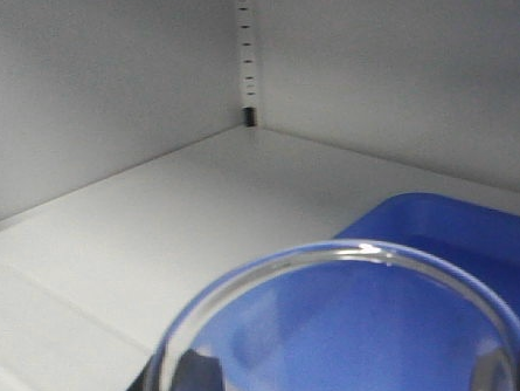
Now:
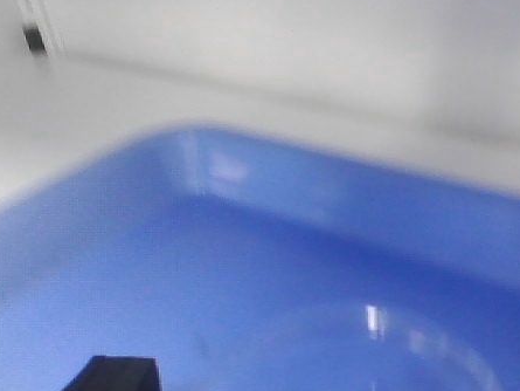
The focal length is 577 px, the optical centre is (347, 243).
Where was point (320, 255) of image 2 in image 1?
[503, 268]
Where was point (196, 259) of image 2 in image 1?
hidden
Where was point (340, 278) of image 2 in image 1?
[519, 281]
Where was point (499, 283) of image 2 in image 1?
out of view
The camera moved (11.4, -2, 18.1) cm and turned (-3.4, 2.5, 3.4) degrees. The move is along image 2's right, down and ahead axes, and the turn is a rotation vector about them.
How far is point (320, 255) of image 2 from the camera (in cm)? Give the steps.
In image 1: (503, 268)
Lens distortion: small
Corrected for the turn = (503, 268) rotated by (3.4, -2.5, -3.4) degrees = (476, 225)
Disparity in x = 476 − 320 = 156 px
Pixels from centre = 476 − 347 = 129 px
Depth = (focal length × move right − pixels from centre × move ahead) / disparity = (577 × 11.4 − 129 × 18.1) / 156 = (6577.8 − 2334.9) / 156 = 4242.9 / 156 = 27.2 cm
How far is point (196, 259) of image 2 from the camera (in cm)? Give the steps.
In image 1: hidden, so can't triangulate
Estimated depth ≈ 27.5 cm
